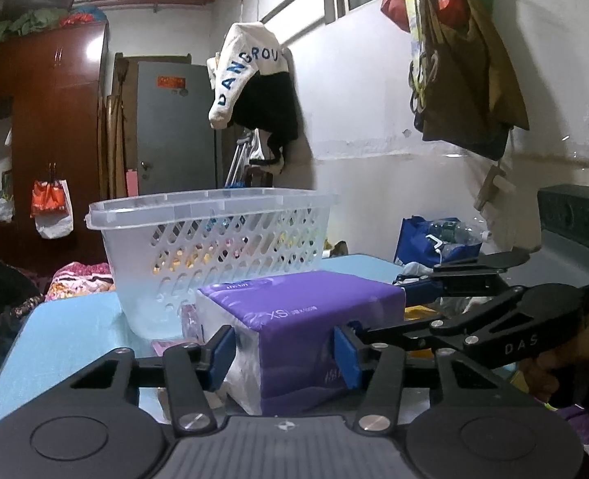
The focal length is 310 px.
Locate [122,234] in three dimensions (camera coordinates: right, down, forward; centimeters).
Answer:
(-14.3, -0.6, 22.6)

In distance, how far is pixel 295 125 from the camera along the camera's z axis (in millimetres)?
1510

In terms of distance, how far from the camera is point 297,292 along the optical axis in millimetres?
178

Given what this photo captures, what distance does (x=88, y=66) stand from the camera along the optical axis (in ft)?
5.627

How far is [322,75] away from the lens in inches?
51.48

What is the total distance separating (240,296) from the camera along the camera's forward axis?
6.74 inches

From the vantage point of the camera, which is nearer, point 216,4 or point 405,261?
point 405,261

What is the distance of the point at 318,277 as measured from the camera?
0.213 meters

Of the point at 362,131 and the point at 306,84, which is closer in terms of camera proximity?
the point at 362,131

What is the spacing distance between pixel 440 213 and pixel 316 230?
2.279 ft

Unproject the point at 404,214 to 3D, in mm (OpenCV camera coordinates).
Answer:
(389, -93, 1031)

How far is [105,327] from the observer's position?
276 millimetres

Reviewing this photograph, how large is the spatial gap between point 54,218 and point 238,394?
2436mm

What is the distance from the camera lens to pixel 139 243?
0.232 m

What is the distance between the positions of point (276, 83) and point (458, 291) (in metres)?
1.525

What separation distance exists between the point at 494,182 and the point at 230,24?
2515 mm

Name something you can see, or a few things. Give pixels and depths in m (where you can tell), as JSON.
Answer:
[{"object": "purple tissue pack", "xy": [303, 303], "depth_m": 0.161}, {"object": "clear plastic basket", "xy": [218, 217]}, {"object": "wall", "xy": [344, 88], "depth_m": 1.196}, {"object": "blue table", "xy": [71, 319], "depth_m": 0.283}]

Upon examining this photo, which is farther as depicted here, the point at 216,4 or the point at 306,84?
the point at 216,4
